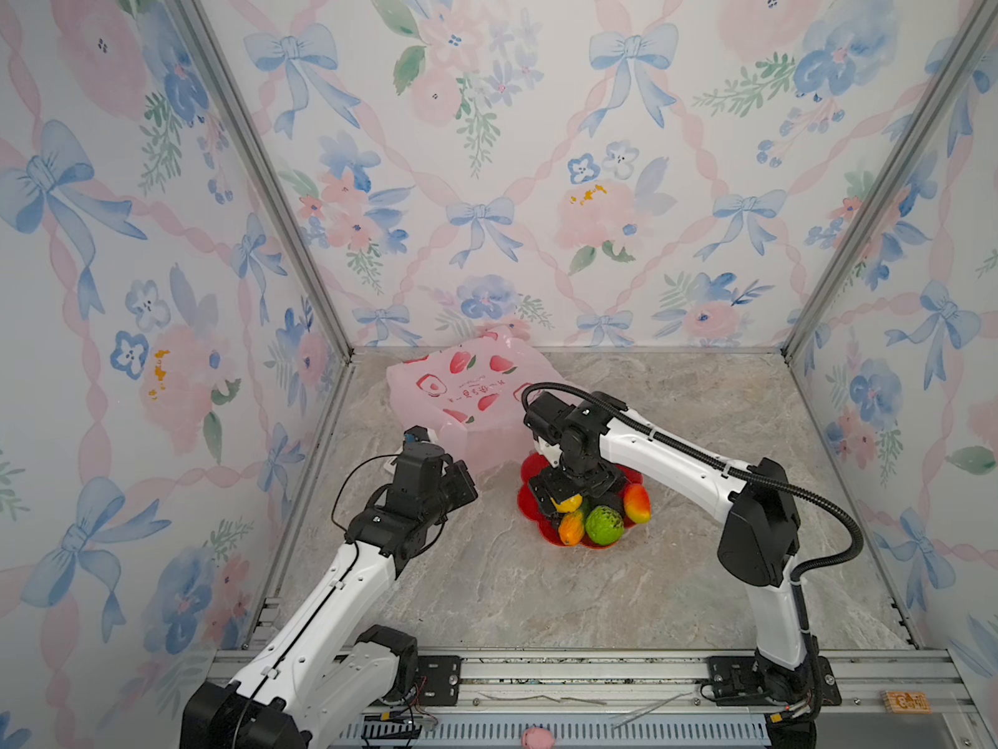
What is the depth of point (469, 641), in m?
0.80
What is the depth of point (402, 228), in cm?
101.9
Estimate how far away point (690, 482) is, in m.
0.54
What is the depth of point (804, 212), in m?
0.99
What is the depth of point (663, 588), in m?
0.86
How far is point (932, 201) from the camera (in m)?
0.84
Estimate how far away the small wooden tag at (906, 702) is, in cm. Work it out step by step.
Real span ~ 7.2 cm
Edge pixels: (883, 702), (930, 702)
Apparent span = 930 - 883 = 47 px
Focal length ~ 470 px
Distance = focal length * real span / apparent span = 470 * 7.2 / 47 = 72.0 cm
